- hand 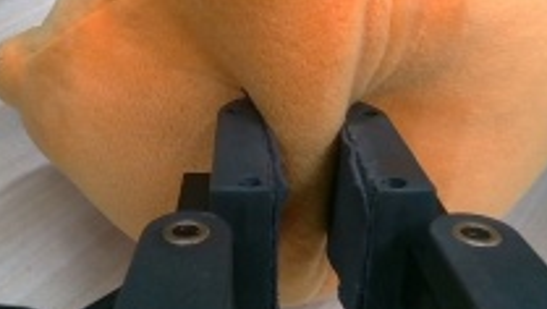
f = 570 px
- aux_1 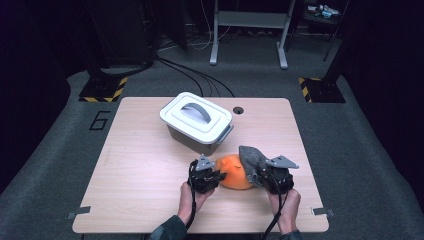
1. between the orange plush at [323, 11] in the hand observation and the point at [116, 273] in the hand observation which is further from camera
The point at [116, 273] in the hand observation.
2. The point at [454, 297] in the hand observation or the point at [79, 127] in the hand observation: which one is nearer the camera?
The point at [454, 297] in the hand observation.
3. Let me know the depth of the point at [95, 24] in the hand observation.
101 millimeters.
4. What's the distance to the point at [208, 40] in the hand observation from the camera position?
93 millimeters.
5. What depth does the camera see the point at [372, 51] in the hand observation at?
91 millimeters.
